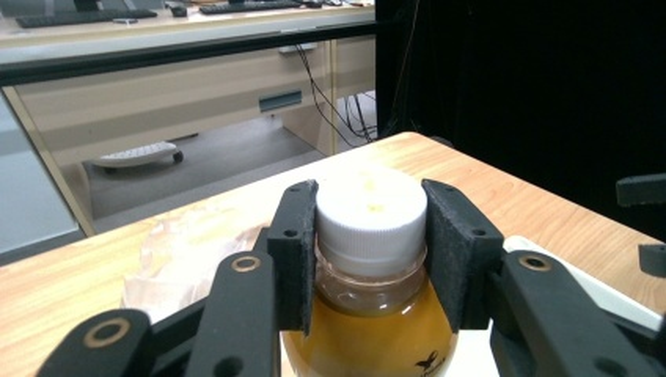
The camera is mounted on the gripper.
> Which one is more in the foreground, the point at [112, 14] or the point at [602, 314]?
the point at [602, 314]
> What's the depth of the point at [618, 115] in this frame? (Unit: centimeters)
108.4cm
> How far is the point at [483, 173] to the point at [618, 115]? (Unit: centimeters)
87.0cm
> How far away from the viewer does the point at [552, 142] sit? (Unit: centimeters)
128.5cm
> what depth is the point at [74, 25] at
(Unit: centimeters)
119.4cm
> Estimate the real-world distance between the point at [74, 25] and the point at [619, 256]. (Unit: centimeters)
162.2cm
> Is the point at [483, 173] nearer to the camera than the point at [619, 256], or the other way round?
the point at [619, 256]
